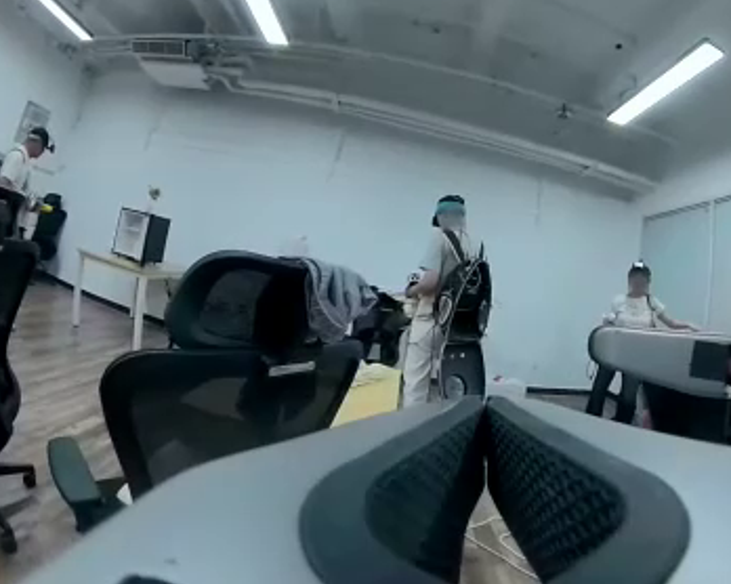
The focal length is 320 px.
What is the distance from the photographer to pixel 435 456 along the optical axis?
8.4cm

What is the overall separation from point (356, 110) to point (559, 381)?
397.7 centimetres

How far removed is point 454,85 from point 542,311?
2.909m

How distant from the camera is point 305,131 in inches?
141.41

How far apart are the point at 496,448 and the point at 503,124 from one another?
3.813 metres

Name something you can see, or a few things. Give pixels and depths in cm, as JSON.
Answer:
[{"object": "chair", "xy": [221, 372], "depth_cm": 49.2}]

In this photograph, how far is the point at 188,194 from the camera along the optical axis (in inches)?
149.55

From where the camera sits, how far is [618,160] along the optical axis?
283.6cm

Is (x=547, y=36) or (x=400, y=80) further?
(x=400, y=80)

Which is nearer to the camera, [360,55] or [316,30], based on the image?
[360,55]

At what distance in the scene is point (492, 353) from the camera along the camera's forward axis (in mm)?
3469

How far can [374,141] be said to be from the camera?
3.494 metres

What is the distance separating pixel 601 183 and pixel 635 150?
0.660 m

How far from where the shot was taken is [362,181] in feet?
11.631

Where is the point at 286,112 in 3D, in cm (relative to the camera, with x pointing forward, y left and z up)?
(360.3, 106.2, 209.5)

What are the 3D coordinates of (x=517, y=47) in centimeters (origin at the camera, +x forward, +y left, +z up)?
(243.9, -142.9, 258.0)

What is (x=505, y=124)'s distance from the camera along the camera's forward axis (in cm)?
302.8

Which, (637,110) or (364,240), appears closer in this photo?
(637,110)
